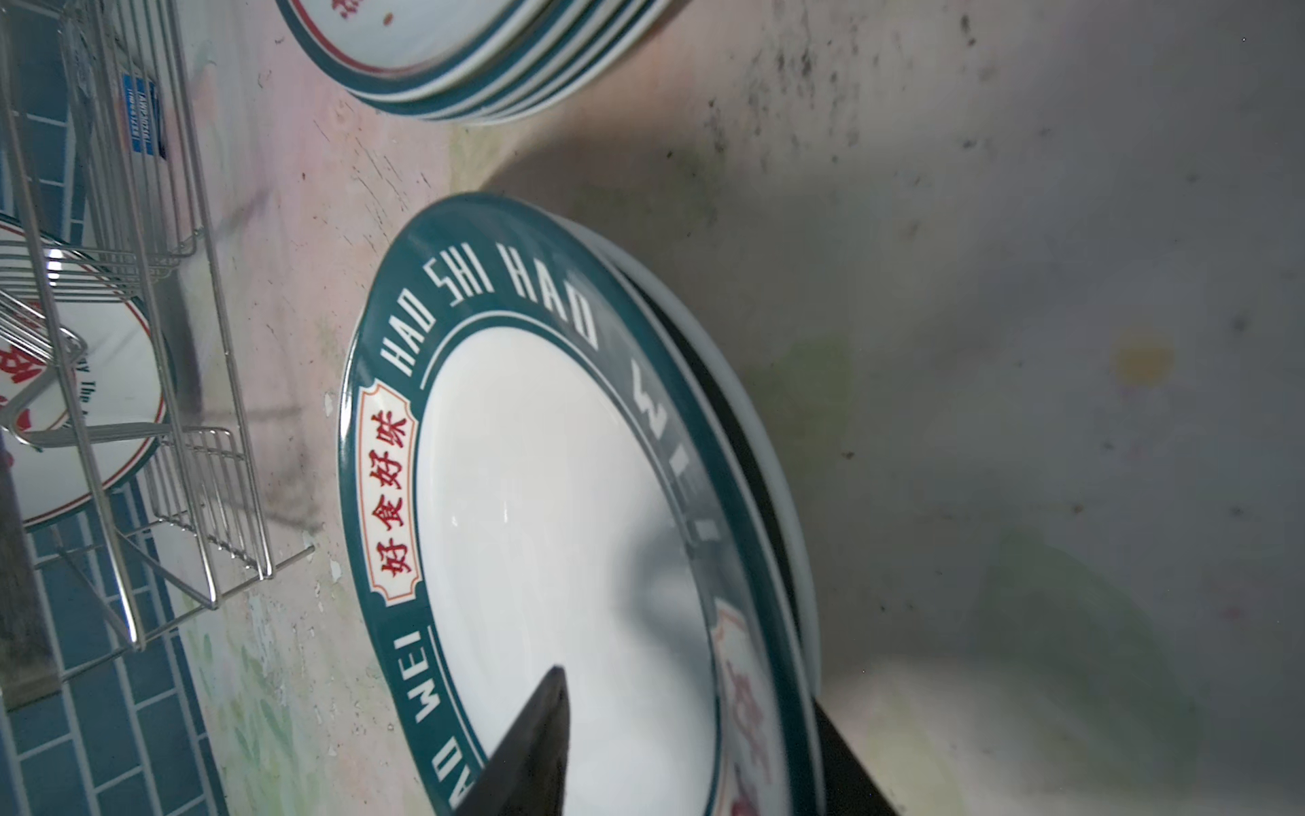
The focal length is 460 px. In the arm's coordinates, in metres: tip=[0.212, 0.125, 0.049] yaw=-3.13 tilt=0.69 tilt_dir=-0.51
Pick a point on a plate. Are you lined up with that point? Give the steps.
Plate: at (578, 548)
Going straight down, the gripper lands at: (740, 607)
Error right in the image ≈ -0.044 m
Error up in the image ≈ 0.012 m
Image right, in the arm's axes = (cos(yaw), sin(yaw)) = (cos(-3.13), sin(-3.13)) = (-1.000, -0.012)
Image up, in the arm's axes = (-sin(yaw), cos(yaw)) = (0.012, -1.000)
Move = error right · image right + error up · image up = -0.044 · (-1.000, -0.012) + 0.012 · (0.012, -1.000) = (0.044, -0.011) m
Goal = tip + move = (0.212, 0.125) + (0.044, -0.011) = (0.256, 0.114) m
Distance to move = √(0.044² + (-0.011)²) = 0.045 m
Lined up (within 0.02 m)? 0.045 ≥ 0.02, so no
